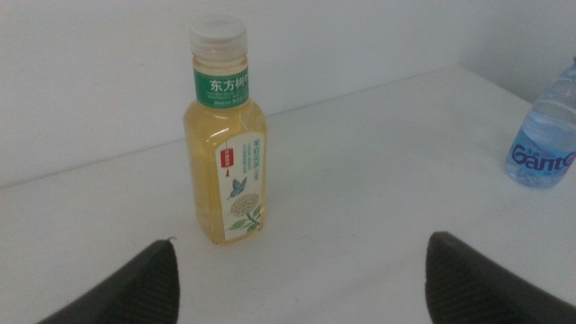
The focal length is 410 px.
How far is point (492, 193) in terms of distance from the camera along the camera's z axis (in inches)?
18.36

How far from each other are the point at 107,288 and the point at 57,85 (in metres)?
0.393

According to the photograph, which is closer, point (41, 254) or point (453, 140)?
point (41, 254)

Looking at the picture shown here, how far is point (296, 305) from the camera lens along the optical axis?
35.5 centimetres

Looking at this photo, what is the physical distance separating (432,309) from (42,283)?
1.178 feet

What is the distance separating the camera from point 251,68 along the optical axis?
0.524m

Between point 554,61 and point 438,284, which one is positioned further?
point 554,61

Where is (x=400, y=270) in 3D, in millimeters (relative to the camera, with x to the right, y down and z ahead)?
(105, 102, 386)

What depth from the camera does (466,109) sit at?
605 millimetres

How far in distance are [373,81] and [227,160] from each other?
398 mm

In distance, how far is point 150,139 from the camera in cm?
51.2

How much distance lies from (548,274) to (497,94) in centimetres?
34.2

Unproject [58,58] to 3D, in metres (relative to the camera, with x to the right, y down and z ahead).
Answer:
(-0.224, -0.100, 0.399)

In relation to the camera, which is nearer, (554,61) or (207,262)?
(207,262)

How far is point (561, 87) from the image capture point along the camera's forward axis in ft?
1.347

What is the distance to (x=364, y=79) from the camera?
0.643m

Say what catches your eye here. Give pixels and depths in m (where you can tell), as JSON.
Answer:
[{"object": "clear water bottle", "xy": [544, 135]}, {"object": "yellow tea bottle", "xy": [227, 145], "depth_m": 0.319}]

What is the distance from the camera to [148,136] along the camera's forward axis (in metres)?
0.507
